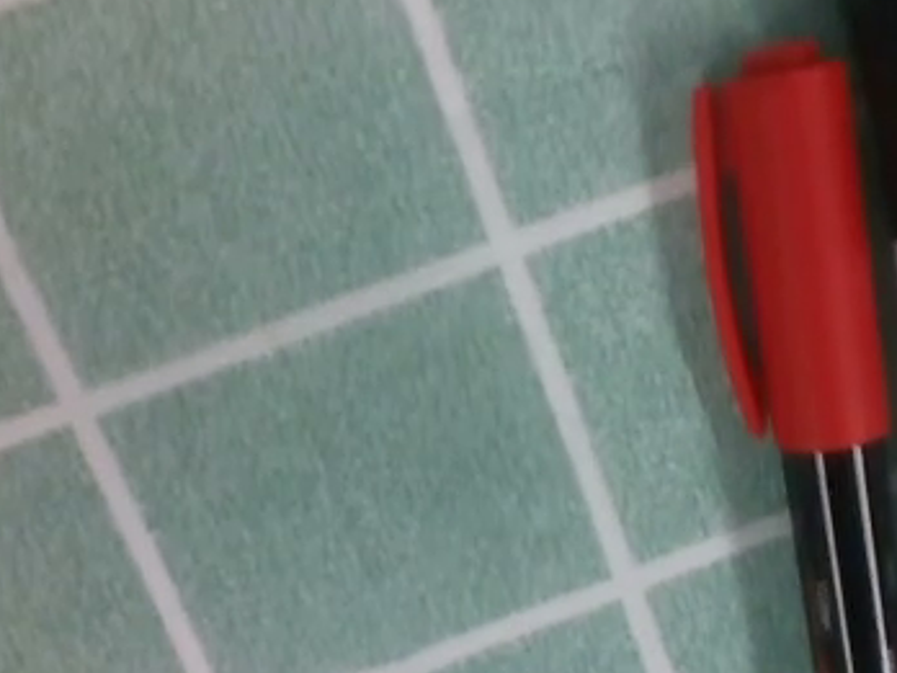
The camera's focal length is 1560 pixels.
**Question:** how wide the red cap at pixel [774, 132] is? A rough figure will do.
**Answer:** ~16mm

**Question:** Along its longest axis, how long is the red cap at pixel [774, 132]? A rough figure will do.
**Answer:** ~41mm

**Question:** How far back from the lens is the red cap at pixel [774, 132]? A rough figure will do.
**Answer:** ~153mm

